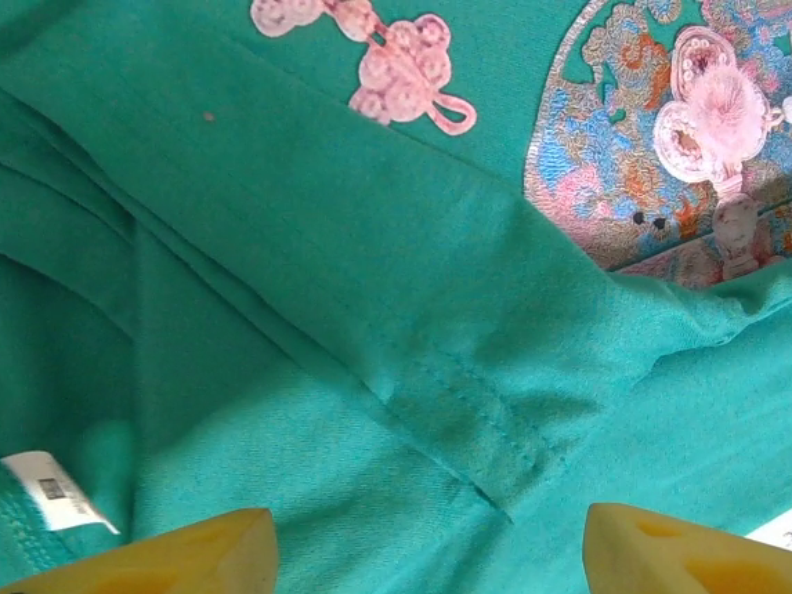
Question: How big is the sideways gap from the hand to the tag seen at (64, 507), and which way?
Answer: Roughly 7.7cm to the left.

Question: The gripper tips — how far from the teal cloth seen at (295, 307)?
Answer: Close to 5.8cm.

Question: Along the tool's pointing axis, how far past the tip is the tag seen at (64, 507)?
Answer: Around 1.5cm to go.

